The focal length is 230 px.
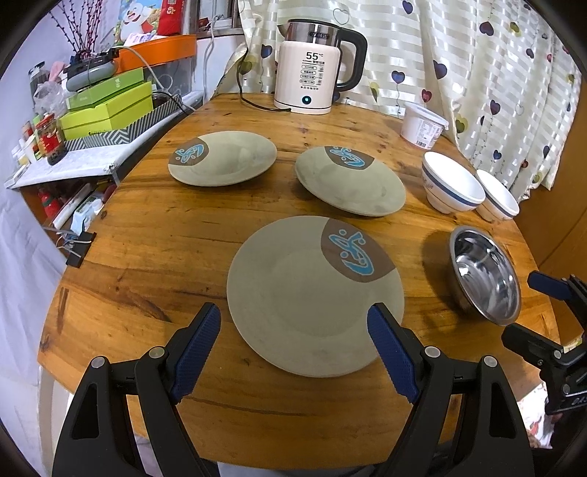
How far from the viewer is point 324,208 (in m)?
0.253

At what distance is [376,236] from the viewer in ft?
0.772

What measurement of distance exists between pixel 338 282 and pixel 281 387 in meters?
0.099

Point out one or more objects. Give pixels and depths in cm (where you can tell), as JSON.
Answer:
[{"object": "round wooden bench", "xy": [154, 257], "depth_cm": 19.0}, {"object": "side shelf", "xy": [73, 165]}, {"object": "cream electric kettle", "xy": [312, 69], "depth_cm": 37.1}]

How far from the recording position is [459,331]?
170mm

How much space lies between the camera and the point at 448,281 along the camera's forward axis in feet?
0.652

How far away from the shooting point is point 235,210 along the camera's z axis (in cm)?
23.7

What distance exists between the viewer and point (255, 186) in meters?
0.266

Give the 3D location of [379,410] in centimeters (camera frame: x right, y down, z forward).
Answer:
(6.7, 12.4, 12.8)

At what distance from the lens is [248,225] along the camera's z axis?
226 millimetres

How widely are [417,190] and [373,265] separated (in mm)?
194

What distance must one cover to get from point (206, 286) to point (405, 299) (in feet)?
0.593

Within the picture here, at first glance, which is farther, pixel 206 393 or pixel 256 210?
pixel 256 210

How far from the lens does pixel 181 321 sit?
15.8 cm

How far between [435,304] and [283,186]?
8.62 inches

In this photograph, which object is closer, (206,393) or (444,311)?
(206,393)

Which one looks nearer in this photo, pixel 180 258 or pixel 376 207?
pixel 180 258

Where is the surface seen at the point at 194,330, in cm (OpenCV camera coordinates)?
(-4.1, 3.5, 8.4)
